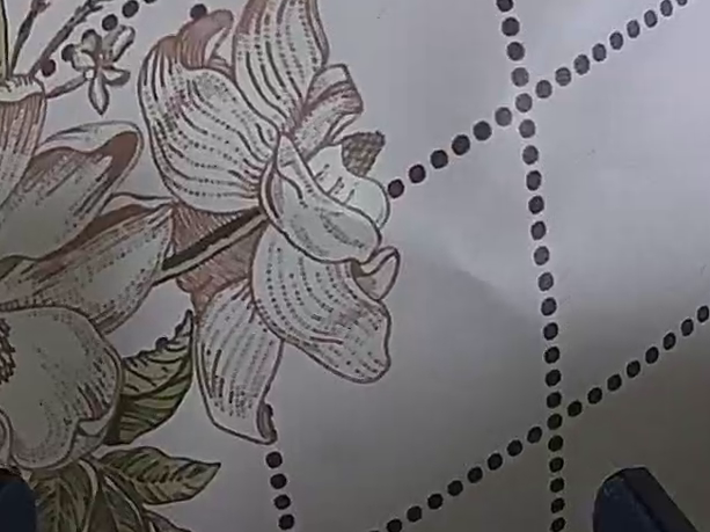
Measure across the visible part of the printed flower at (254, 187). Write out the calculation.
True span ≈ 3.6 cm
Edges: (180, 203), (372, 163)
Apparent span = √((372 − 180)² + (203 − 163)²) = 196 px
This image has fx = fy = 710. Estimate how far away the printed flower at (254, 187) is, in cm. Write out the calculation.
Distance from the camera = focal length × true span / apparent span = 710 × 3.6 / 196 = 13.0 cm
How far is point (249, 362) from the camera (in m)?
0.14
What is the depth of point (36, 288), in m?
0.13
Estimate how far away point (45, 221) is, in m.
0.13
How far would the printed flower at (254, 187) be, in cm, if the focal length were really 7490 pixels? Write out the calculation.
Distance from the camera = focal length × true span / apparent span = 7490 × 3.6 / 196 = 137.6 cm
